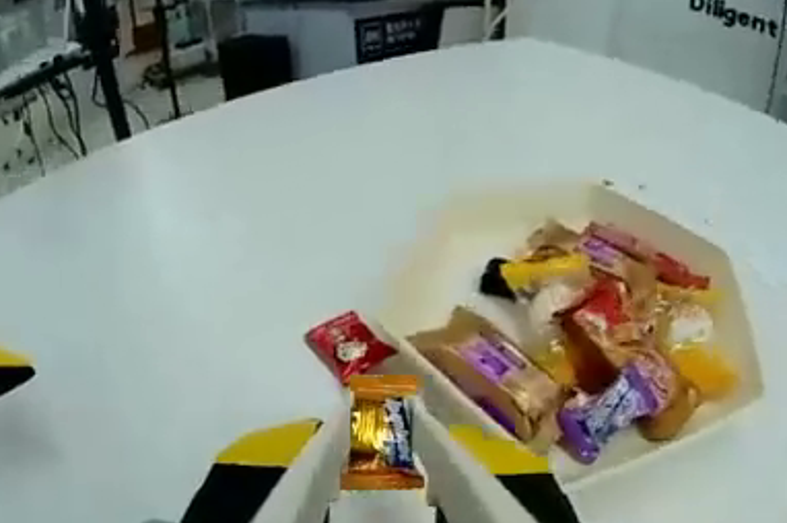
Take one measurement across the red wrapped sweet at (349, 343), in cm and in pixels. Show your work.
Actual size ≈ 2.8 cm
Edges: (328, 366), (367, 326)
Size in pixels = √((367 − 328)² + (366 − 326)²) = 56 px
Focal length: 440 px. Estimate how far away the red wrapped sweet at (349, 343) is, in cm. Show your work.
Depth = focal length × actual size ÷ size in pixels = 440 × 2.8 ÷ 56 = 22.0 cm
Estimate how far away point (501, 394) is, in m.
0.166
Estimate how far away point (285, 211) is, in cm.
33.6
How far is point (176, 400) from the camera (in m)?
0.195
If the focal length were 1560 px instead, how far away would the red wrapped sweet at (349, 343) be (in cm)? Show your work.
Depth = focal length × actual size ÷ size in pixels = 1560 × 2.8 ÷ 56 = 78.0 cm
